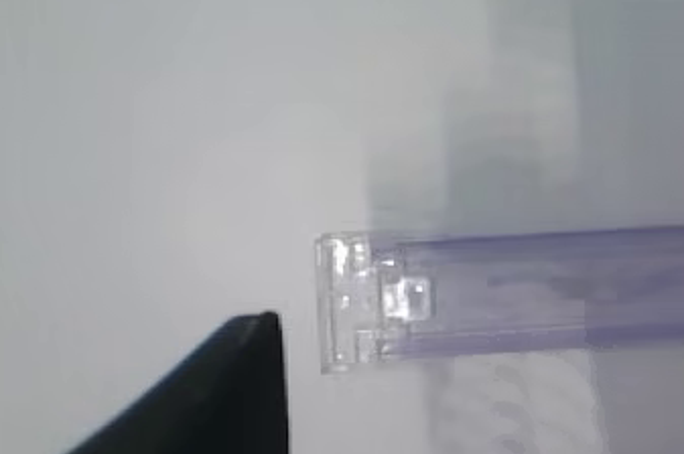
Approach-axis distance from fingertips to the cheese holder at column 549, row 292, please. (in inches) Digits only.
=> 5.8
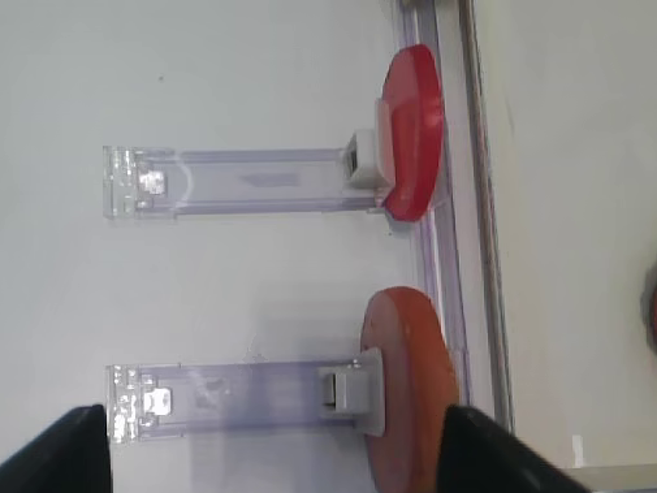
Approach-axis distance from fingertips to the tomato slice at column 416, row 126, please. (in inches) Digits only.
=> 7.3
